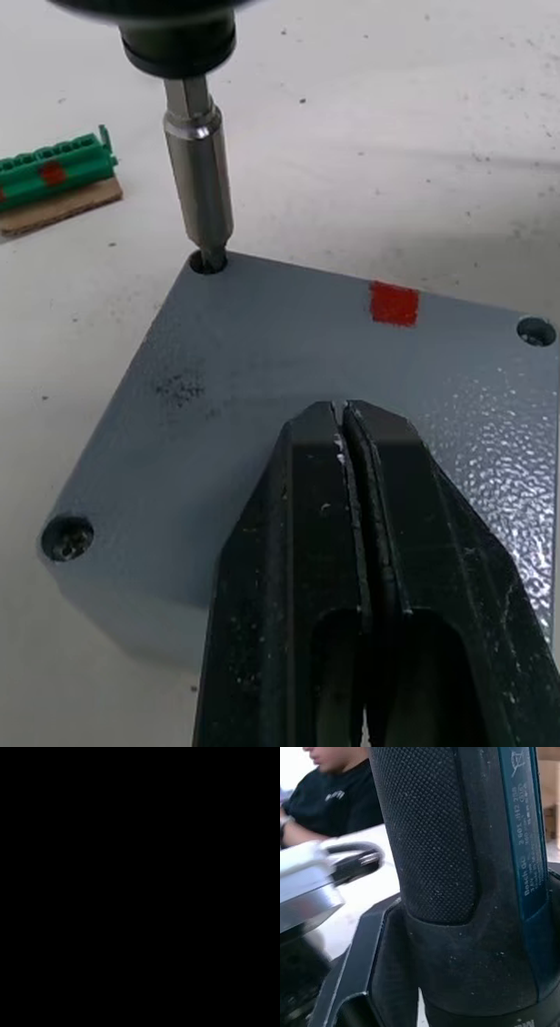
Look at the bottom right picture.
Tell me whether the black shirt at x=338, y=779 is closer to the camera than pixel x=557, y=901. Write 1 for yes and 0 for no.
0
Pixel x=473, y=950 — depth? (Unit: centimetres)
7.4 centimetres
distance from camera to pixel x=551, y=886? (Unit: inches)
3.1 inches
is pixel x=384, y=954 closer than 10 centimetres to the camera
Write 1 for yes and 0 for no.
1
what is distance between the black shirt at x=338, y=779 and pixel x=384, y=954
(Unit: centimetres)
106.0 centimetres
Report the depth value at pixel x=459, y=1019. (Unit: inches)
3.3 inches
